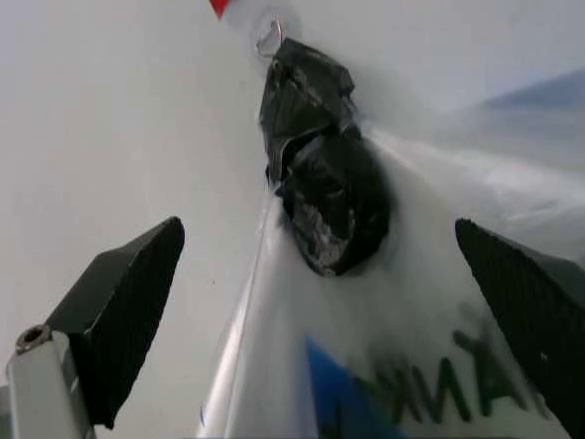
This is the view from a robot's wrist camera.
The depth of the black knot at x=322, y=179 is 0.19m.
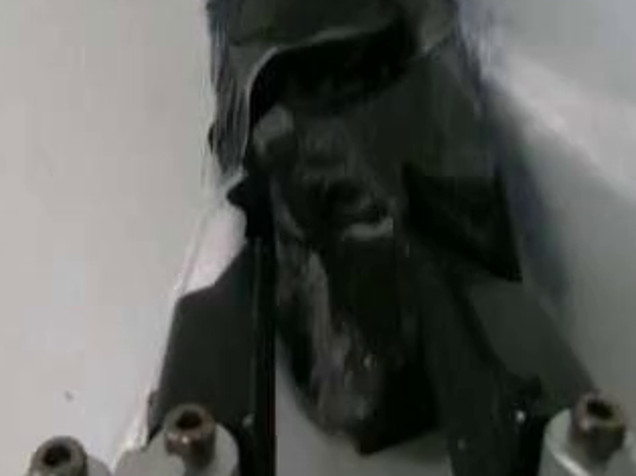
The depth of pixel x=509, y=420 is 0.09m.
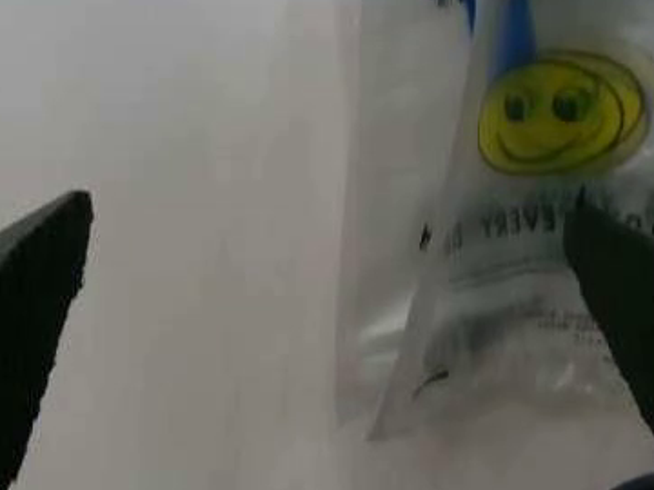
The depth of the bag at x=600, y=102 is 0.42m.
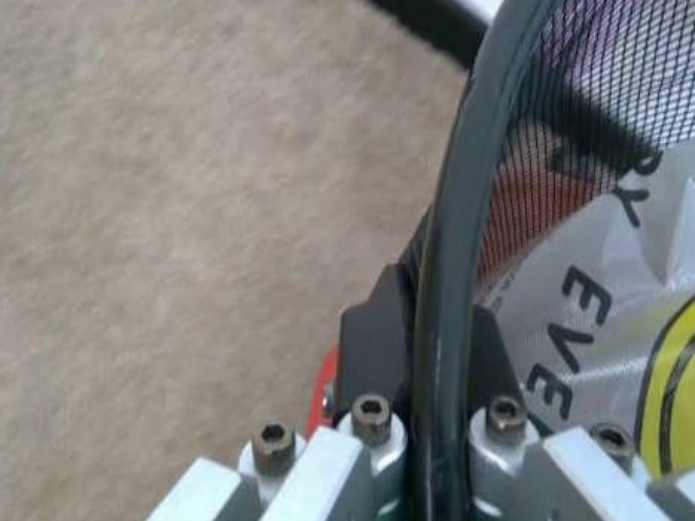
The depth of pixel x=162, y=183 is 0.37m.
